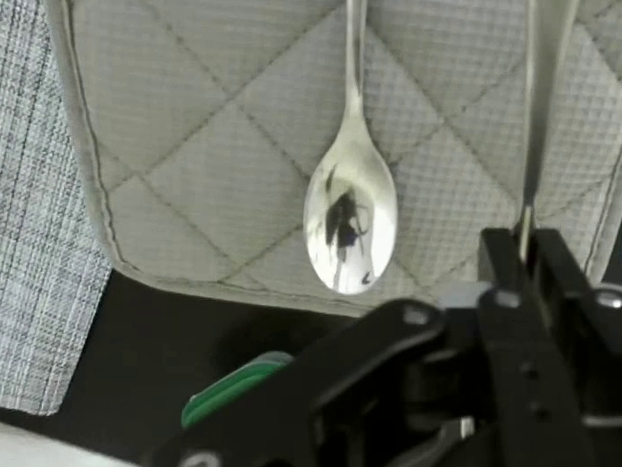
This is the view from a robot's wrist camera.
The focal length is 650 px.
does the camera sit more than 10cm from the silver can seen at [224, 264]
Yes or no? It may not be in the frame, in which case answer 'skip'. skip
